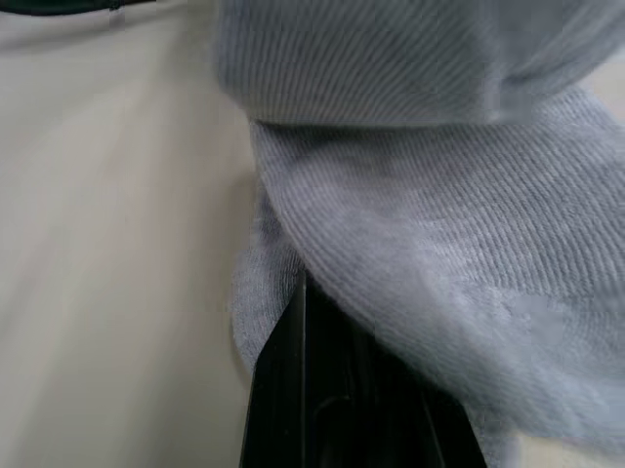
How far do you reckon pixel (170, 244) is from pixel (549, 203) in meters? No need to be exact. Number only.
0.11
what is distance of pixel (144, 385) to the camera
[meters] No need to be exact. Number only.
0.10
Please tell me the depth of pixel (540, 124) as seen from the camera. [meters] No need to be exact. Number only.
0.08
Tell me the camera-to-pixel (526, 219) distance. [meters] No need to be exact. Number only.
0.08
